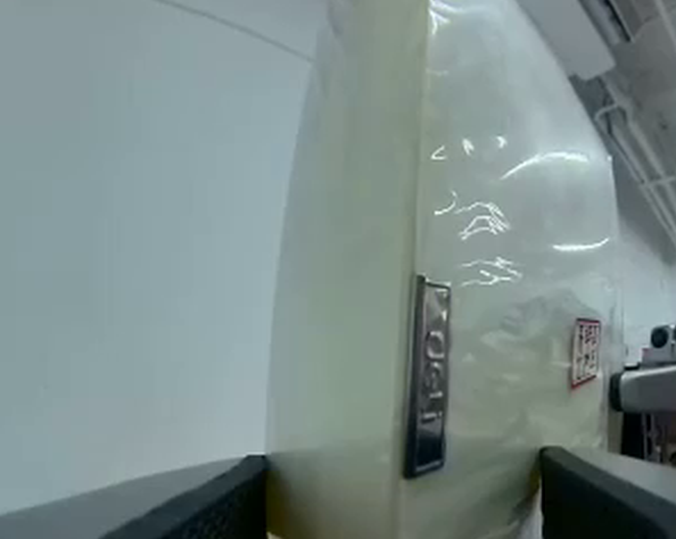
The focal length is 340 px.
Guess how far the surface at <631, 148> is from the lens.
a: 207.6 centimetres
b: 95.8 centimetres
a
please estimate depth for the surface at <269, 39>
a: 224.4 centimetres
b: 107.1 centimetres
b
How far does the camera sit from the surface at <153, 76>?
a: 186.1 centimetres
b: 86.5 centimetres
b
Give me the depth of the surface at <620, 73>.
a: 183.3 centimetres
b: 387.8 centimetres
a
does the surface at <668, 228> sit further than 700 centimetres away from the lens
a: Yes
b: No
b
depth check: the surface at <226, 103> beyond the surface at <190, 410>?
a: Yes
b: No
a
